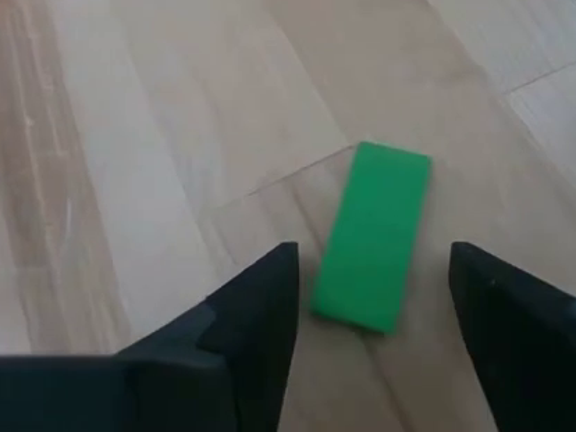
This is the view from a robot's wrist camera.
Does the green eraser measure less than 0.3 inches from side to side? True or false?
False.
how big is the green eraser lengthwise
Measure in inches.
I'd put the green eraser at 2 inches.
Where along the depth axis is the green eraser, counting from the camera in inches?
About 4 inches.
